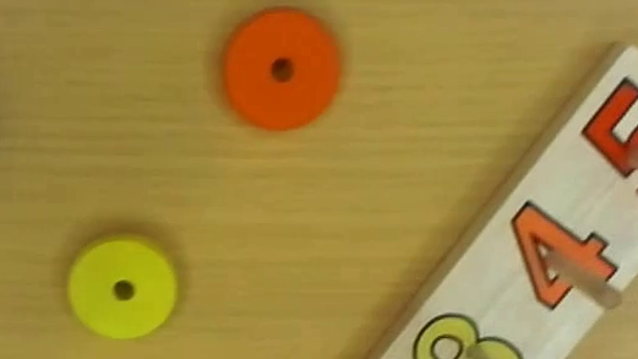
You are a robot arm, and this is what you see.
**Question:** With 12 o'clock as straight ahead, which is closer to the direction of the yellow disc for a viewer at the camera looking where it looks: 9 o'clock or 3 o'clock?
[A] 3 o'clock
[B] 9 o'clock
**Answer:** [B] 9 o'clock

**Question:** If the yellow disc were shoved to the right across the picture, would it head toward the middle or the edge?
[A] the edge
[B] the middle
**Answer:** [B] the middle

